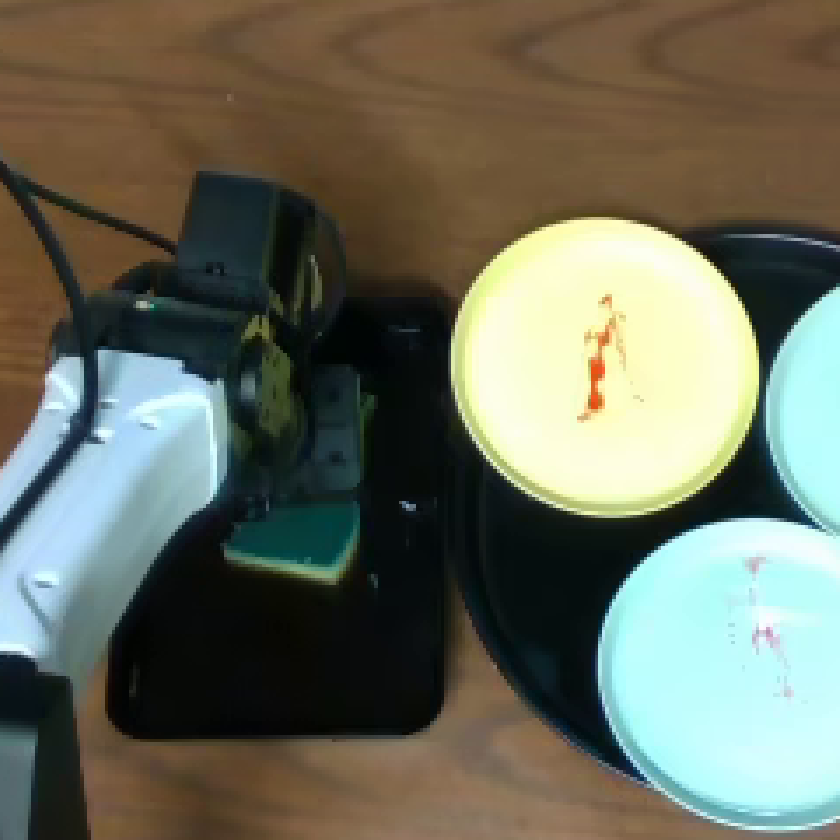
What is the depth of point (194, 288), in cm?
68.8
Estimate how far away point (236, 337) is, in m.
0.62
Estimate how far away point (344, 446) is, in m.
0.80
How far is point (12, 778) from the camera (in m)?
0.44
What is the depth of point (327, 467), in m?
0.80
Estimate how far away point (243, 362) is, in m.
0.63
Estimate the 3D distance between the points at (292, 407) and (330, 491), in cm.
6.5
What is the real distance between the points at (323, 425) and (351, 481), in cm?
3.2
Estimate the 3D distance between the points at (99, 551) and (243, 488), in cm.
27.9
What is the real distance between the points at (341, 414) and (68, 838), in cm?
36.1
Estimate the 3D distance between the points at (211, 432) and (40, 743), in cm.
18.7
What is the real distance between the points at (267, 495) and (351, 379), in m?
0.07
